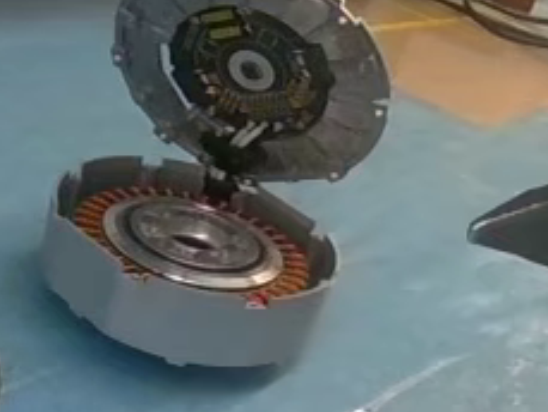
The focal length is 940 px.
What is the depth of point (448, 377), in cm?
32.7
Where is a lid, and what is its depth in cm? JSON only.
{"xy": [250, 68], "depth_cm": 30.3}
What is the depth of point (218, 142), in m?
0.32
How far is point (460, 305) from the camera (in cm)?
37.7
